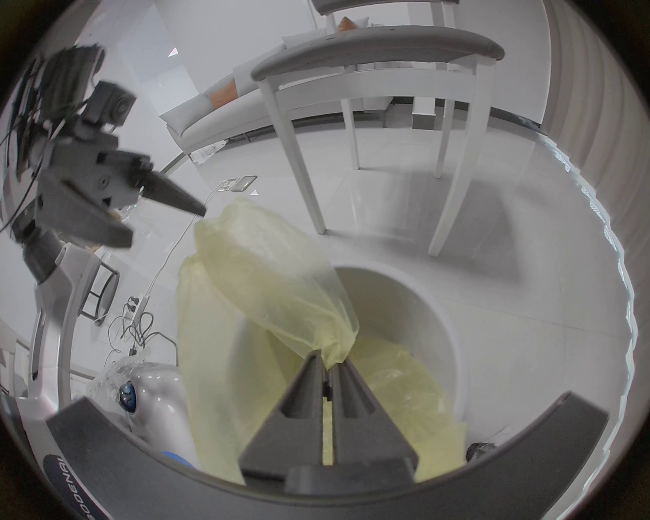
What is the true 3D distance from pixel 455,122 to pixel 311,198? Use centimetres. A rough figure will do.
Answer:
131
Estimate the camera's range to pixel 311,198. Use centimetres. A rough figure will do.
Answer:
44
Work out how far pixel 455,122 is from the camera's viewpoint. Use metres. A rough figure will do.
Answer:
0.84
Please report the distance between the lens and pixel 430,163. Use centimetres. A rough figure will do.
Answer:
62
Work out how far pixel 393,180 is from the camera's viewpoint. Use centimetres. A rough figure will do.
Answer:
61
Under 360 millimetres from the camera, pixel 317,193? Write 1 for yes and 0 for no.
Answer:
0
